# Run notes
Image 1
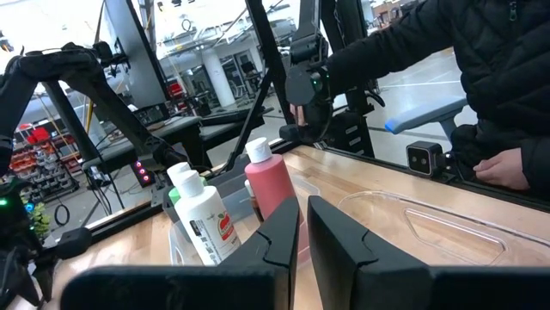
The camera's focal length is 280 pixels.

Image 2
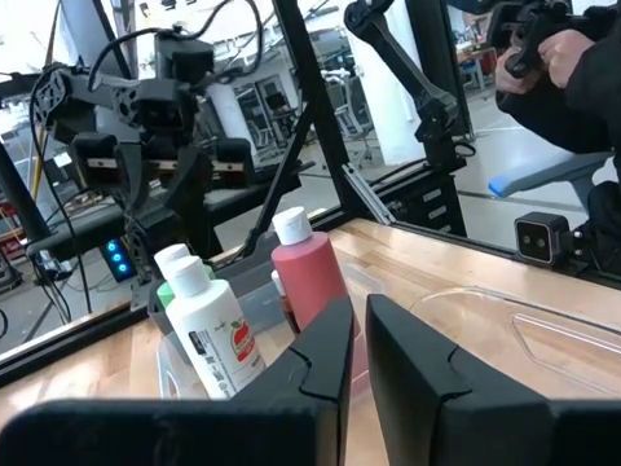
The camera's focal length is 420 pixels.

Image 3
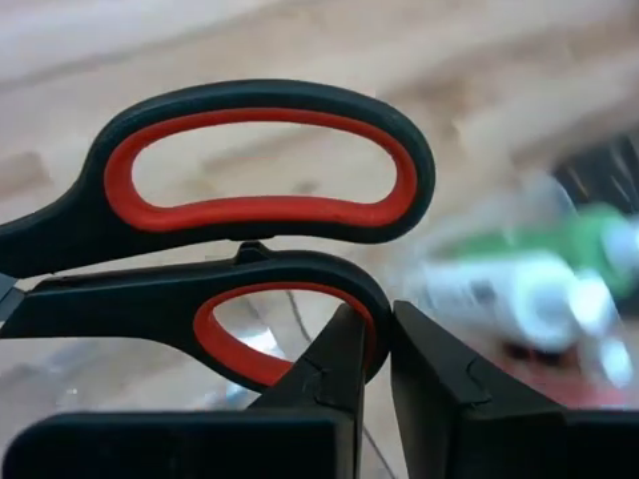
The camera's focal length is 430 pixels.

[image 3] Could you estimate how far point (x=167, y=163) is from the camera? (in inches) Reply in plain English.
12.8 in, roughly.
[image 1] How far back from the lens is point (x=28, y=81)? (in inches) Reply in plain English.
Point (x=28, y=81) sits about 19.6 in away.
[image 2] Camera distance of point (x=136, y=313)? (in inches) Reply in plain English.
I'd say 29.2 in.
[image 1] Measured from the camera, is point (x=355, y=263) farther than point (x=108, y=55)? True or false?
false
